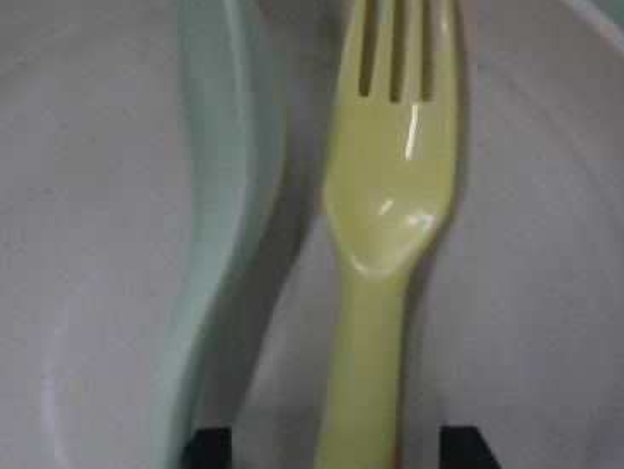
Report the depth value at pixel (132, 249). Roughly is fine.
6 inches
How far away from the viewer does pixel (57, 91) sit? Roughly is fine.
6 inches
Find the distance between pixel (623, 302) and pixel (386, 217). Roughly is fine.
2 inches
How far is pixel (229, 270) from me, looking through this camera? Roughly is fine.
6 inches
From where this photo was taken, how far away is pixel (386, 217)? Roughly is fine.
6 inches
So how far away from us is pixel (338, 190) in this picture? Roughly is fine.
6 inches
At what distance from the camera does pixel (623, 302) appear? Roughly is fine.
6 inches
